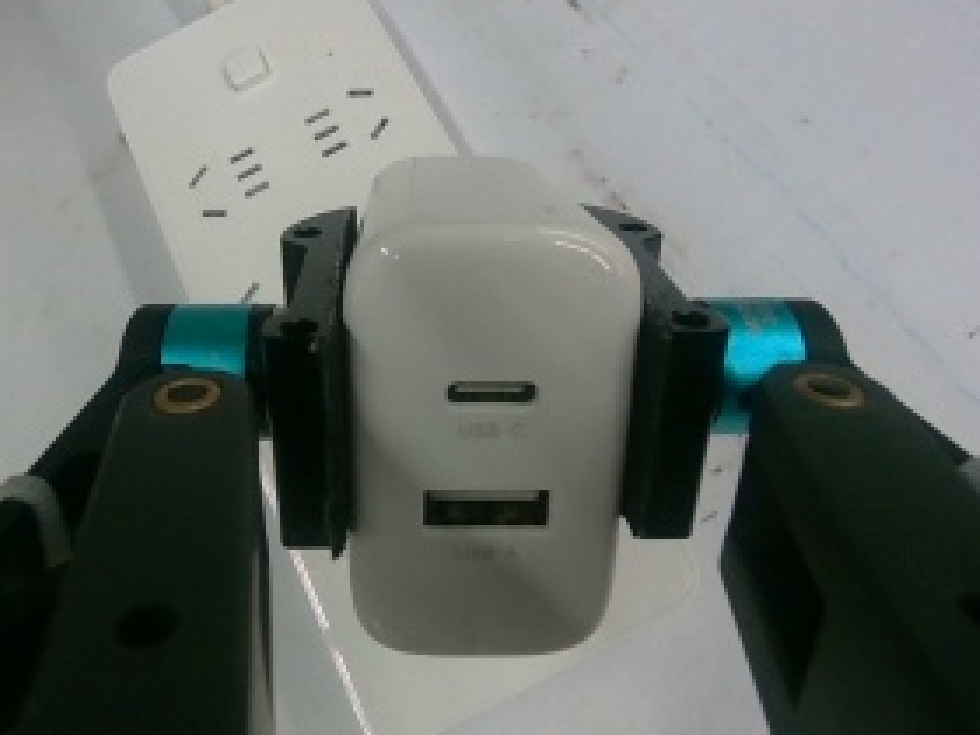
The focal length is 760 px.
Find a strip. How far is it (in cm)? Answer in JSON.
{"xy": [243, 124], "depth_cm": 22.7}
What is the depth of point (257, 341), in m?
0.089
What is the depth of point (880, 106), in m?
0.227
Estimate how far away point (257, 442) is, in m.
0.071
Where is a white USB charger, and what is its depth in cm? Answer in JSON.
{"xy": [491, 565], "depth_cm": 9.3}
